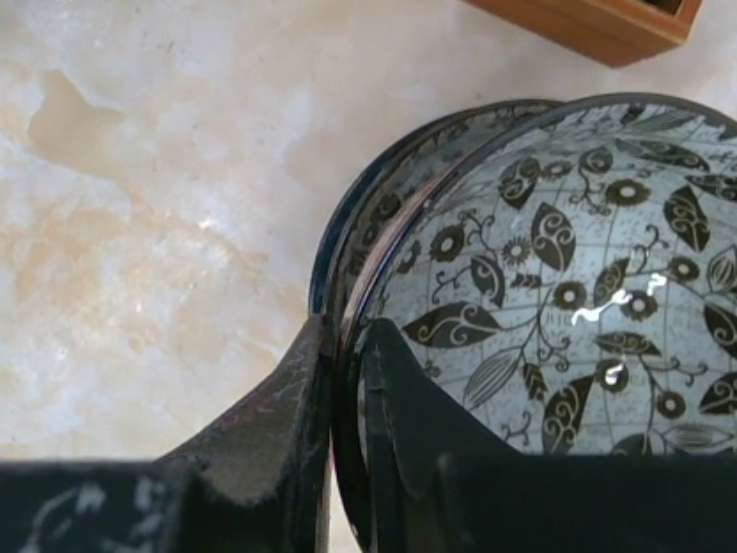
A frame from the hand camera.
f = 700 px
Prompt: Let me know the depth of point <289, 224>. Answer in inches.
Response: approx. 10 inches

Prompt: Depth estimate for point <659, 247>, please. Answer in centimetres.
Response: approx. 17 centimetres

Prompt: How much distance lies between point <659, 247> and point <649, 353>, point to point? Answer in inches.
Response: approx. 1 inch

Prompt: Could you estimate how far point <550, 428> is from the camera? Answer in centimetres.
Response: approx. 18 centimetres

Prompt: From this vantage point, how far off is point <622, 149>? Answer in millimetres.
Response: approx. 157 millimetres

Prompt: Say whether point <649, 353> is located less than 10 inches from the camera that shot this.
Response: yes

